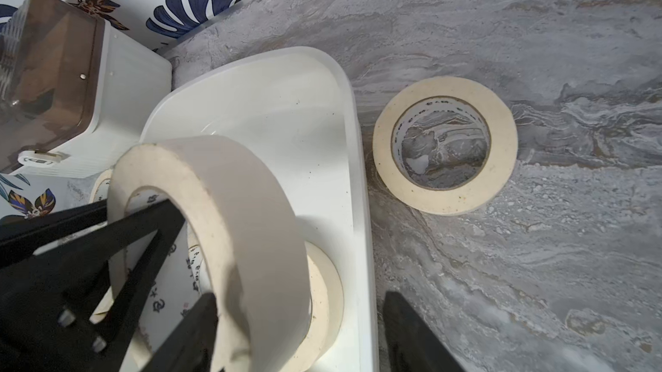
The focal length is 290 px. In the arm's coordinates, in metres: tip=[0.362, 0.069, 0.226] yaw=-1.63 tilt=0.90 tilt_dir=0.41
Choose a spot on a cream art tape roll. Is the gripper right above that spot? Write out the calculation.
Cream art tape roll: pixel (445, 93)
Spot straight below the gripper: (416, 267)
Offset right in the image: about 0.047 m
Offset up in the image: about 0.142 m
Image right, in the arm's axes = (cos(yaw), sin(yaw)) = (cos(-1.63), sin(-1.63)) = (-0.059, -0.998)
Image up, in the arm's axes = (-sin(yaw), cos(yaw)) = (0.998, -0.059)
Move = offset right * image right + offset up * image up = 0.047 * (-0.059, -0.998) + 0.142 * (0.998, -0.059) = (0.139, -0.055) m
New position = tip + move = (0.362, 0.069) + (0.139, -0.055) = (0.501, 0.014) m
Length of the move = sqrt(0.139^2 + (-0.055)^2) = 0.149 m
Lined up (within 0.02 m)? 0.149 >= 0.02, so no
